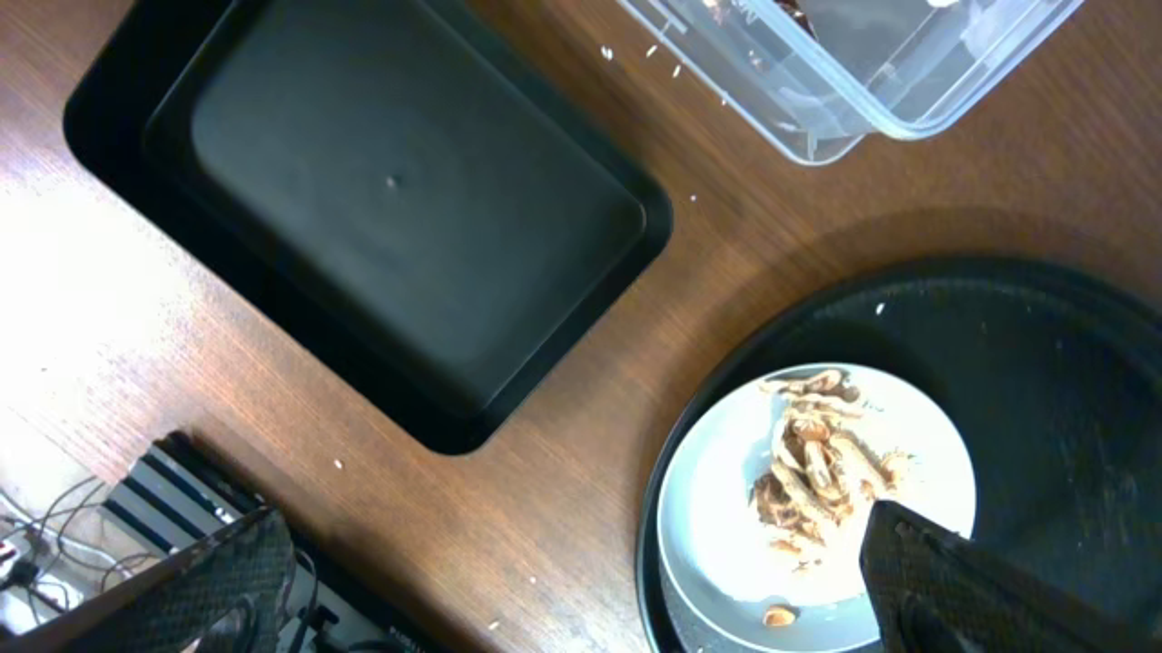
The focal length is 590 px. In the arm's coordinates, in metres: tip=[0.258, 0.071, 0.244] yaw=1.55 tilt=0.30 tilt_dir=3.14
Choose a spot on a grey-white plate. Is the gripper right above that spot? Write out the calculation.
Grey-white plate: at (728, 526)
Going straight down, the gripper lands at: (584, 318)
Error right in the image ≈ 0.091 m
Error up in the image ≈ -0.129 m
Image right, in the arm's axes = (cos(yaw), sin(yaw)) = (cos(1.55), sin(1.55)) = (0.021, 1.000)
Image up, in the arm's axes = (-sin(yaw), cos(yaw)) = (-1.000, 0.021)
Move = error right * image right + error up * image up = 0.091 * (0.021, 1.000) + (-0.129) * (-1.000, 0.021) = (0.131, 0.088) m
Target = tip + move = (0.258, 0.071) + (0.131, 0.088) = (0.389, 0.159) m
Length of the move = sqrt(0.131^2 + 0.088^2) = 0.158 m
Lined up (within 0.02 m)? 0.158 >= 0.02, so no
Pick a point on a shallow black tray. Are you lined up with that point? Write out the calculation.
Shallow black tray: at (402, 200)
Going straight down, the gripper lands at: (584, 318)
Error right in the image ≈ -0.104 m
Error up in the image ≈ 0.066 m
Image right, in the arm's axes = (cos(yaw), sin(yaw)) = (cos(1.55), sin(1.55)) = (0.021, 1.000)
Image up, in the arm's axes = (-sin(yaw), cos(yaw)) = (-1.000, 0.021)
Move = error right * image right + error up * image up = -0.104 * (0.021, 1.000) + 0.066 * (-1.000, 0.021) = (-0.068, -0.103) m
Target = tip + move = (0.258, 0.071) + (-0.068, -0.103) = (0.190, -0.032) m
Length of the move = sqrt((-0.068)^2 + (-0.103)^2) = 0.123 m
Lined up (within 0.02 m)? 0.123 >= 0.02, so no
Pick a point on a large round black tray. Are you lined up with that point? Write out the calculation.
Large round black tray: at (1064, 399)
Going straight down, the gripper lands at: (584, 318)
Error right in the image ≈ 0.288 m
Error up in the image ≈ -0.045 m
Image right, in the arm's axes = (cos(yaw), sin(yaw)) = (cos(1.55), sin(1.55)) = (0.021, 1.000)
Image up, in the arm's axes = (-sin(yaw), cos(yaw)) = (-1.000, 0.021)
Move = error right * image right + error up * image up = 0.288 * (0.021, 1.000) + (-0.045) * (-1.000, 0.021) = (0.051, 0.287) m
Target = tip + move = (0.258, 0.071) + (0.051, 0.287) = (0.309, 0.358) m
Length of the move = sqrt(0.051^2 + 0.287^2) = 0.291 m
Lined up (within 0.02 m)? 0.291 >= 0.02, so no
